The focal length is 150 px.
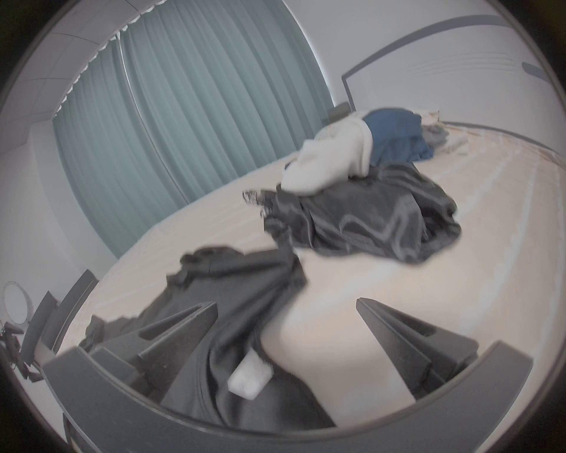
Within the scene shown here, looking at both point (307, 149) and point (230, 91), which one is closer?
point (307, 149)

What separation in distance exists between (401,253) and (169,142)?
5.634 feet

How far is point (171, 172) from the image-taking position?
1233 millimetres

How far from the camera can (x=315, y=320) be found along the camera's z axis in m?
0.102

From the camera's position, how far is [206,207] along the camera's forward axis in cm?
63.7

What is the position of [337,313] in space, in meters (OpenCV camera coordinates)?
(0.041, 0.065, 0.100)

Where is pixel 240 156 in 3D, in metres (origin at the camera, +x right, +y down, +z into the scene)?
(-0.378, -0.634, 1.293)

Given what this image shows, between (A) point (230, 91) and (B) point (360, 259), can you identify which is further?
(A) point (230, 91)

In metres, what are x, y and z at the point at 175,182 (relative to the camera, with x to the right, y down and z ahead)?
(-1.048, -0.434, 1.280)

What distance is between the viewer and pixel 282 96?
110.6 cm

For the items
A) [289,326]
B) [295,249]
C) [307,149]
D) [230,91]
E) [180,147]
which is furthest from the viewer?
[180,147]

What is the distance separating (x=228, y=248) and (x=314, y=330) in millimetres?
137

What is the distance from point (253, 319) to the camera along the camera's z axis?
10.8cm

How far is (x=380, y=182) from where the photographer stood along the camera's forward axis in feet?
0.462

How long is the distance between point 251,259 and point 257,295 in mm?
35

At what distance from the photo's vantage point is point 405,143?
0.222 m

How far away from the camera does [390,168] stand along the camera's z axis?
5.58 inches

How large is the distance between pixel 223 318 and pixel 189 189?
5.140 ft

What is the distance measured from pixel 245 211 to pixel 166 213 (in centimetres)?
155.5

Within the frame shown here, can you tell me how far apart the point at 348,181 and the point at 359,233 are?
0.084m

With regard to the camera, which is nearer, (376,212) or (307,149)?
(376,212)

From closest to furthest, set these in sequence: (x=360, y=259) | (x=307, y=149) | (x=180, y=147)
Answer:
(x=360, y=259), (x=307, y=149), (x=180, y=147)

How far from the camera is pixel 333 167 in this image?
0.603 feet
